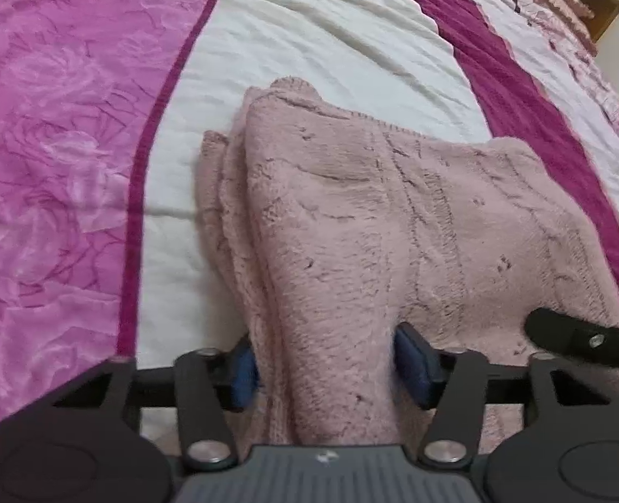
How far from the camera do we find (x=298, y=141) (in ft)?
0.56

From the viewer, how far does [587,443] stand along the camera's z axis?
0.05m

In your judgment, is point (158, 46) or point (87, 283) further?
point (158, 46)

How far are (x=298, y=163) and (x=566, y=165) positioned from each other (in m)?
0.37

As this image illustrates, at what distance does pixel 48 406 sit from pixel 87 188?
148 mm

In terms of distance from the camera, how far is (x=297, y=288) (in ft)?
0.41

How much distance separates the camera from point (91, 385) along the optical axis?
79 mm

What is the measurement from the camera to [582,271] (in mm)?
187

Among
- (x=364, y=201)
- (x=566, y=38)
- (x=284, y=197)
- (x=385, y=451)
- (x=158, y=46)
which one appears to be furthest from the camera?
(x=566, y=38)

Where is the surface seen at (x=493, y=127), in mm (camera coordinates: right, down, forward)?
(188, -127, 369)

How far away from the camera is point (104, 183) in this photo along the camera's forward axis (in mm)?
189

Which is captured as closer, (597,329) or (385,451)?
(385,451)

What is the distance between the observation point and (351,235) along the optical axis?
0.490 feet

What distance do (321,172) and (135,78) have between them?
167mm

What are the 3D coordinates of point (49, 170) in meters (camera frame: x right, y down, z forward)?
(-0.141, -0.042, 0.181)

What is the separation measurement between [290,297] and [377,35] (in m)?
0.37

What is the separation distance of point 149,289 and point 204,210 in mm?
46

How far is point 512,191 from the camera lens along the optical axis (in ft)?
0.73

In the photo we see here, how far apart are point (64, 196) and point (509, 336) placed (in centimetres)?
22.9

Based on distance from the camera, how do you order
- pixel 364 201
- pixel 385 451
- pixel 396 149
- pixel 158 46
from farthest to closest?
pixel 158 46 > pixel 396 149 > pixel 364 201 > pixel 385 451

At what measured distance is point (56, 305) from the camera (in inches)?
5.93

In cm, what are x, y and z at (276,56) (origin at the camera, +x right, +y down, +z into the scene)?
(-2.9, -16.1, 30.5)

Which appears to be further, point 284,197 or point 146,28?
point 146,28
